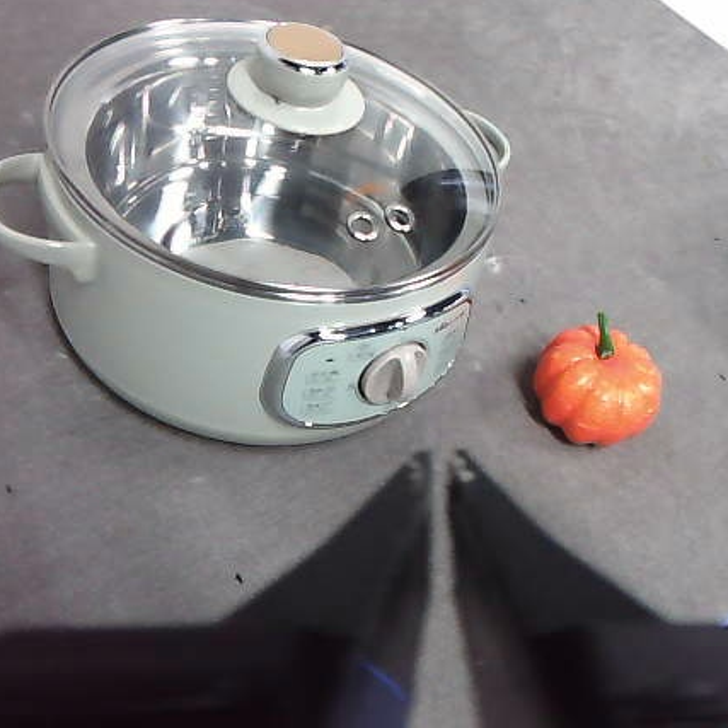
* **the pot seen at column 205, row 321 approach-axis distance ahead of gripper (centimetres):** 21.6
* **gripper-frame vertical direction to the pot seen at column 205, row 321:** down
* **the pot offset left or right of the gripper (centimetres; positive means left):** +10.7
